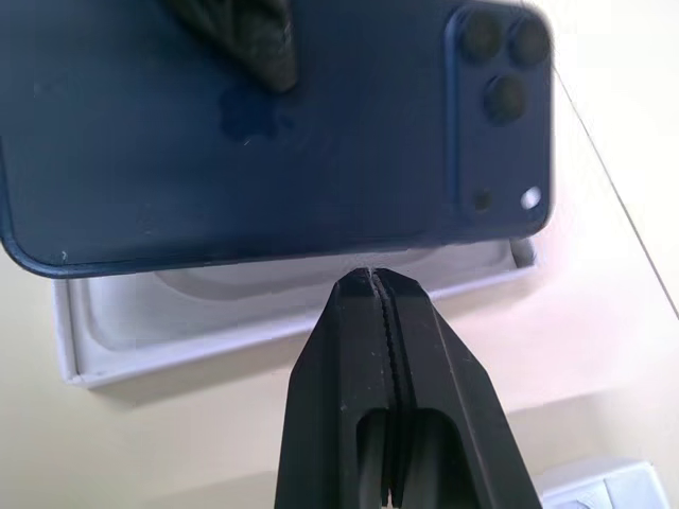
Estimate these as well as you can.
Q1. Distance of the spot at pixel (508, 134) from the lens?
1. 12.7 cm
2. 7.6 cm
A1. 1. 12.7 cm

Q2. Estimate the camera's range to the spot at pixel (177, 39).
1. 9.5 cm
2. 5.5 cm
A2. 1. 9.5 cm

Q3. Report the depth value at the spot at pixel (525, 69).
1. 25.8 cm
2. 6.2 cm
3. 12.7 cm
4. 3.1 cm
A3. 3. 12.7 cm

Q4. Estimate how far the spot at pixel (393, 436) lies from the spot at pixel (525, 69) in the physical scene.
1. 6.1 cm
2. 11.8 cm
3. 3.2 cm
A4. 2. 11.8 cm

